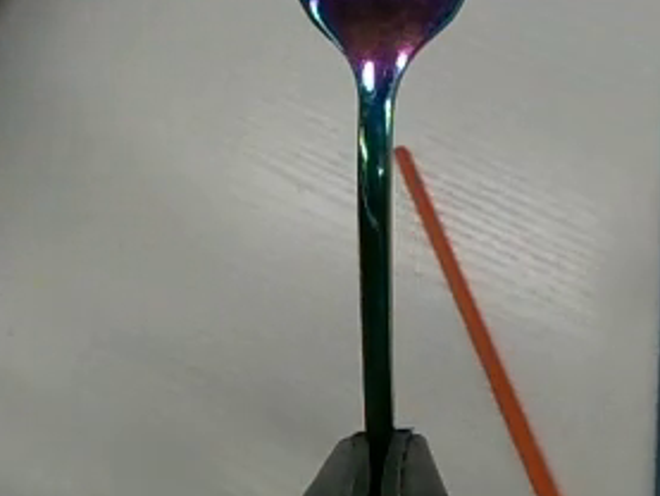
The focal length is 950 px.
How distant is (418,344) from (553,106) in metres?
0.086

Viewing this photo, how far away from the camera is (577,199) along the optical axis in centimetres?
28.5

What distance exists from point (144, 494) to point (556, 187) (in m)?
0.173

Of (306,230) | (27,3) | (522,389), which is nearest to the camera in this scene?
(522,389)

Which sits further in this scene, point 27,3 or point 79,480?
point 27,3

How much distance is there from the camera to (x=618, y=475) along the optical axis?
10.56 inches

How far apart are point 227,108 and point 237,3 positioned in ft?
0.122

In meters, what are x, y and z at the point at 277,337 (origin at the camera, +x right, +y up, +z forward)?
(-0.017, -0.030, 0.316)

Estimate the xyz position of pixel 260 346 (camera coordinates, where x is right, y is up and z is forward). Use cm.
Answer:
(-2.3, -3.3, 31.7)

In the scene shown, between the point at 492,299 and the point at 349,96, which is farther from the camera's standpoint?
the point at 349,96

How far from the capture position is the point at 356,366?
0.304 metres

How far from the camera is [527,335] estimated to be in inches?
11.20

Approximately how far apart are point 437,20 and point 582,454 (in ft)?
0.618

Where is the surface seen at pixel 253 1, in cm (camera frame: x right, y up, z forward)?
(-2.5, 8.4, 33.7)

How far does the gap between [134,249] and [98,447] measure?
0.071 meters

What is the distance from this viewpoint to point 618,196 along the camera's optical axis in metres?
0.281

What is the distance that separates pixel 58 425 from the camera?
1.121 ft

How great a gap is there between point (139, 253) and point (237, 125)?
0.057m

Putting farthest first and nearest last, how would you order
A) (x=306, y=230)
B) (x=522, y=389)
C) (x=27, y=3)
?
1. (x=27, y=3)
2. (x=306, y=230)
3. (x=522, y=389)

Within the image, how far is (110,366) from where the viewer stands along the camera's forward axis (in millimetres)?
337

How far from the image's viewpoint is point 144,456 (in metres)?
0.328

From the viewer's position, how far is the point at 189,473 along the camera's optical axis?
0.320 m
